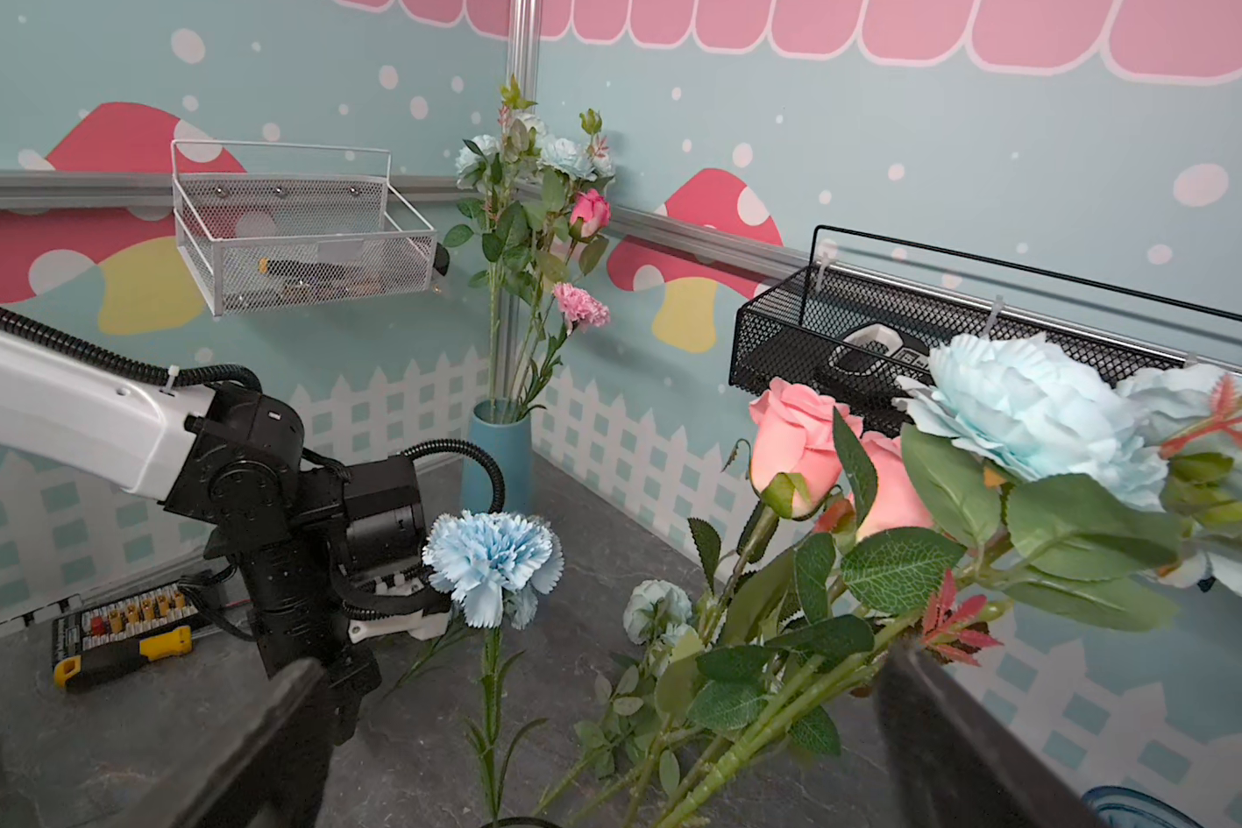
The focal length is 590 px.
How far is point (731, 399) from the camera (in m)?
0.818
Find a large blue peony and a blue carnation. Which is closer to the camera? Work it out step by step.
Large blue peony: at (1031, 409), depth ≈ 17.6 cm
Blue carnation: at (488, 564), depth ≈ 28.5 cm
Comparison: 17.6 < 28.5
Closer: large blue peony
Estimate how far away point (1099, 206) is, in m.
0.521
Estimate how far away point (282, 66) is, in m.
0.696
